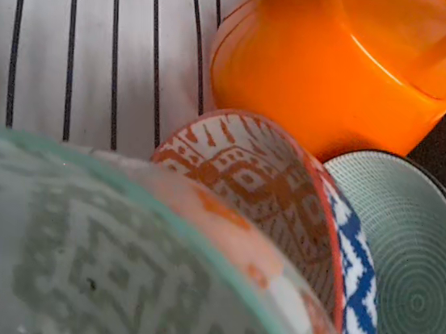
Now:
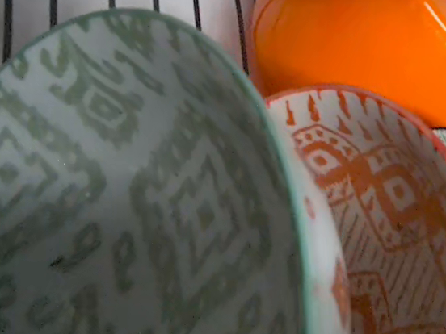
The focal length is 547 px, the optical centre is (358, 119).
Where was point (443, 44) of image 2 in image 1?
[373, 73]
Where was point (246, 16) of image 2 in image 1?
[206, 46]
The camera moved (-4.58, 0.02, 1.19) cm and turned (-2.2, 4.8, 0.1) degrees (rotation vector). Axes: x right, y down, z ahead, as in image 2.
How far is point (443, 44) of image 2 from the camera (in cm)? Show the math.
Same point in image 1: (373, 73)
Lens distortion: small, but non-square pixels can throw off triangulation
Depth ≈ 20.5 cm
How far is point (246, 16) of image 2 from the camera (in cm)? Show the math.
Same point in image 1: (206, 46)
Lens distortion: small, but non-square pixels can throw off triangulation
Depth ≈ 25.5 cm
